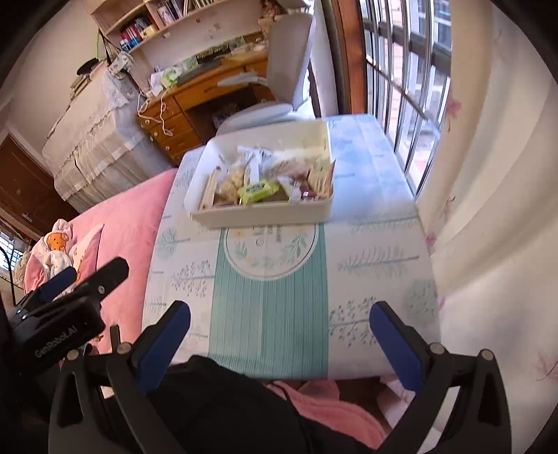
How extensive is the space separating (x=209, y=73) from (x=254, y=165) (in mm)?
1037

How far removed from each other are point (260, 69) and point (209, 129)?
72.1cm

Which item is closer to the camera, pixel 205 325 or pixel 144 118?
pixel 205 325

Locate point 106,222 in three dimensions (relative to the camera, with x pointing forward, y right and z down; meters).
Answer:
(0.883, -0.950, -0.097)

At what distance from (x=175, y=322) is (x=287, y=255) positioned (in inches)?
12.78

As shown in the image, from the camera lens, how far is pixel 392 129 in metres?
0.711

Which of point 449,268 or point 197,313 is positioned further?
point 197,313

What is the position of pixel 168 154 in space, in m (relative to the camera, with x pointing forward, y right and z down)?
(1.453, -0.898, -0.692)

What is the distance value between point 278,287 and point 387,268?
0.204 meters

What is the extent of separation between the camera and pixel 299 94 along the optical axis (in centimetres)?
67.5

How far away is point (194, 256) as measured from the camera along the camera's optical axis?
466 millimetres

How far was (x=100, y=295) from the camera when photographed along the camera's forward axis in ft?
0.314

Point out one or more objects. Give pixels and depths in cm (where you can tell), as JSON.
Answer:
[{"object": "yellow-green packet", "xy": [258, 190], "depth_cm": 37.8}, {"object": "curtain", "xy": [488, 174]}]

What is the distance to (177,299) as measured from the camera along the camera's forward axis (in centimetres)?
43.1

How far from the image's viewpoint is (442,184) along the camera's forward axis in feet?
0.875

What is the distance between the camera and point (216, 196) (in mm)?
452

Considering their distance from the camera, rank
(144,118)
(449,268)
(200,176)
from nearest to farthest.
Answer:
(449,268), (200,176), (144,118)

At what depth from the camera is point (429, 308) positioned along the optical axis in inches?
11.67
